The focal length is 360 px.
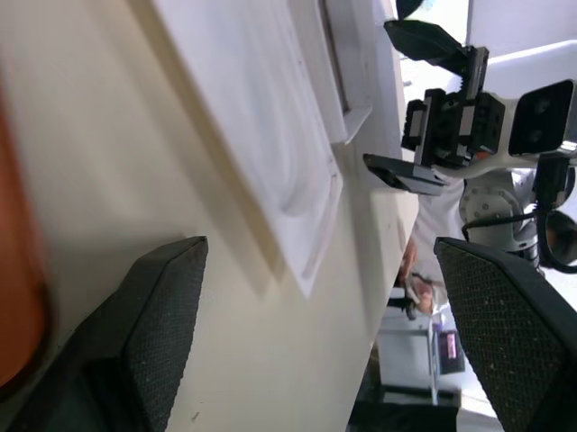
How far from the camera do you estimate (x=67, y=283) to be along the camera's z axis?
6.8 cm

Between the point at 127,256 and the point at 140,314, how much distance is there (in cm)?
2.4

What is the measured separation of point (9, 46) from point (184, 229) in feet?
0.178

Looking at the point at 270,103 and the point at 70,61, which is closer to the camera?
the point at 70,61

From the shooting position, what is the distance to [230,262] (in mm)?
117

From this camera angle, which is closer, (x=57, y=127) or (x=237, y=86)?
(x=57, y=127)

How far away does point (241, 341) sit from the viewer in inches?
4.70

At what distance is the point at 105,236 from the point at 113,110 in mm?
30

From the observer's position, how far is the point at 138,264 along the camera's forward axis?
7.7 centimetres

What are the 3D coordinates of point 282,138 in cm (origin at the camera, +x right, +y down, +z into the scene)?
(-0.3, -3.5, 15.7)

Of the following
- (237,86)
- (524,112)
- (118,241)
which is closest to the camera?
(118,241)

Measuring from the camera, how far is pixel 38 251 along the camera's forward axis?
64 mm

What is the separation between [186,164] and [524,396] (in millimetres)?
94

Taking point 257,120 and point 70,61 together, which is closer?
point 70,61

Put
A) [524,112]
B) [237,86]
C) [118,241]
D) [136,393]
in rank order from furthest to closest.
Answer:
[524,112] > [237,86] > [118,241] > [136,393]

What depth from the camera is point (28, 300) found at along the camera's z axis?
0.062 metres

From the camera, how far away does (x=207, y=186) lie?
109mm

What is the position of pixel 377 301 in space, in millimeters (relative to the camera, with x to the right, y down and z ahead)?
(78, 75, 317)

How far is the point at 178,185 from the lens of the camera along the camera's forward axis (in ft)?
0.323

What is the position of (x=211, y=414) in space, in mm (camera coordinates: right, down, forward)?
(-23, 57, 101)

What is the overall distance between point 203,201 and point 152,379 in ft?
0.183

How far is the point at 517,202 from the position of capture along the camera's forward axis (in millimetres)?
299
